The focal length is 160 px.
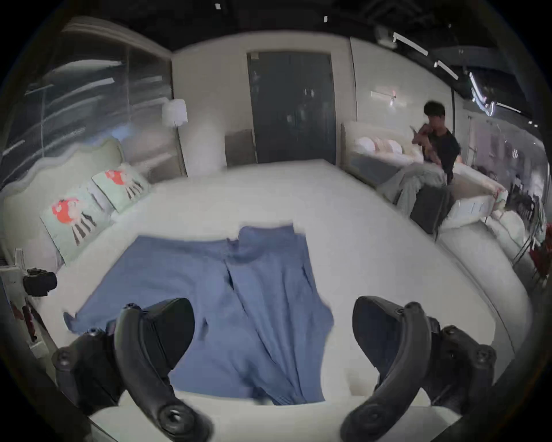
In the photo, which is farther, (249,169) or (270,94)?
(270,94)

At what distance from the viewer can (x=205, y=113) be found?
221.6 centimetres

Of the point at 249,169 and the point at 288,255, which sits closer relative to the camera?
the point at 288,255

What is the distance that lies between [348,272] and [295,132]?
2.80 metres

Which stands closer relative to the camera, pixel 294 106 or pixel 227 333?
pixel 227 333

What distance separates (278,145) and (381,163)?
1719mm

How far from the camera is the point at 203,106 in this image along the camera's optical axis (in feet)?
7.04

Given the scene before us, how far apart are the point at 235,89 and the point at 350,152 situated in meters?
2.21

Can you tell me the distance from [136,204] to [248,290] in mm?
1132

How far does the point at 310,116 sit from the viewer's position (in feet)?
7.94

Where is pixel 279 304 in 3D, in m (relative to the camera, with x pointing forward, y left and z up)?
(0.259, -0.006, -0.141)

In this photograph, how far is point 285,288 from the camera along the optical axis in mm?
293

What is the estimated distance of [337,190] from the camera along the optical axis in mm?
708

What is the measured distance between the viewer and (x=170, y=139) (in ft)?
6.94

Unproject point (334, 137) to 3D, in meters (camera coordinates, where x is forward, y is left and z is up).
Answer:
(2.627, -1.078, 1.554)

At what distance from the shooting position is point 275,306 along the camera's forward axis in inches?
10.02

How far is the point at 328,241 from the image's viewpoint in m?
0.41

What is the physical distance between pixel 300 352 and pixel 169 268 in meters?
0.35

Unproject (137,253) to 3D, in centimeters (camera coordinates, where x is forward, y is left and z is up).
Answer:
(40.6, 45.8, -10.5)

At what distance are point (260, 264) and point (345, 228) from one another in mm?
273

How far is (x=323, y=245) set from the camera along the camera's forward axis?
39.7cm

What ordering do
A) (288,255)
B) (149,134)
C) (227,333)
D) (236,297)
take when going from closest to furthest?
(227,333) < (236,297) < (288,255) < (149,134)

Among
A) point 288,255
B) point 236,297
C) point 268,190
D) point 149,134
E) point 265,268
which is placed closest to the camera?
point 236,297
